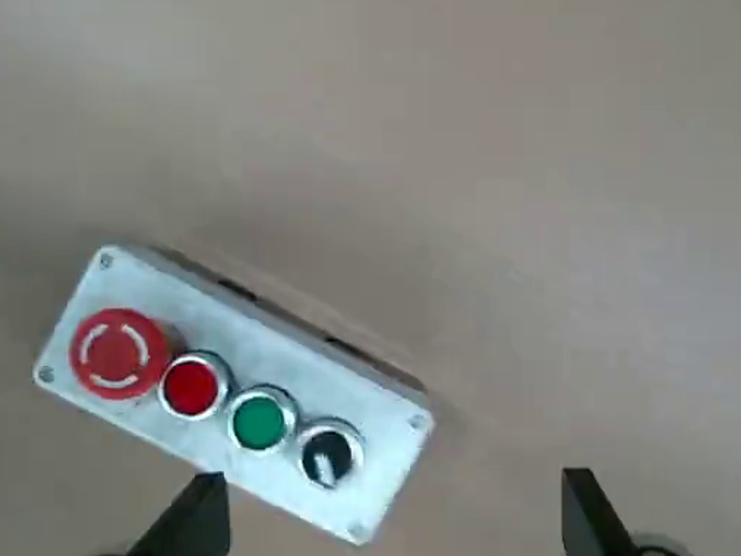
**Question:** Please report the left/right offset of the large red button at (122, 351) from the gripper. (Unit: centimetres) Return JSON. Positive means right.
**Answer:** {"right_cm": -12.0}

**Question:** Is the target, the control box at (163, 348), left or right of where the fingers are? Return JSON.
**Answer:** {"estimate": "left"}

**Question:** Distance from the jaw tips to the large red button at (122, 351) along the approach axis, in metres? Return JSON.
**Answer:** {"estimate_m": 0.081}

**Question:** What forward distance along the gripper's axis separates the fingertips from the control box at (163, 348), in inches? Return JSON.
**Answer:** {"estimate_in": 3.4}

